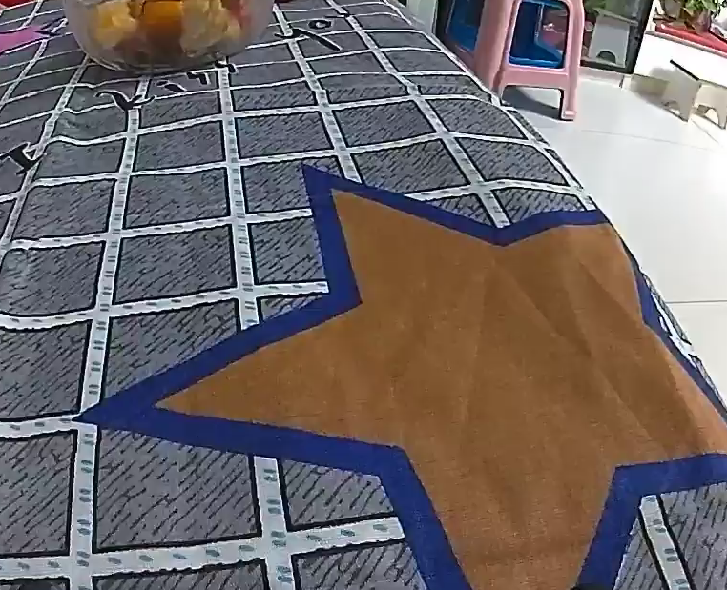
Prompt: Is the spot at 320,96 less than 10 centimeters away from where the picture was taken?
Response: no

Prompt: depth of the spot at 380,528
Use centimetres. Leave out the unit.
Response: 12

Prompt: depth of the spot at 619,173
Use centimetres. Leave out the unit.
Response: 146

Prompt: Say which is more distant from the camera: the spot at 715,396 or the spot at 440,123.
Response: spot at 440,123

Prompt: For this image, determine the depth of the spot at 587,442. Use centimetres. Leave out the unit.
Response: 13

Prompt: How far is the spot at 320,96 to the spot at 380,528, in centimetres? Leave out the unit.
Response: 21

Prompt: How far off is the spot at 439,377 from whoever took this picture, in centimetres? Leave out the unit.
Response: 15

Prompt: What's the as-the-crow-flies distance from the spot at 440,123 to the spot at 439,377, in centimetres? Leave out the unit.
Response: 14

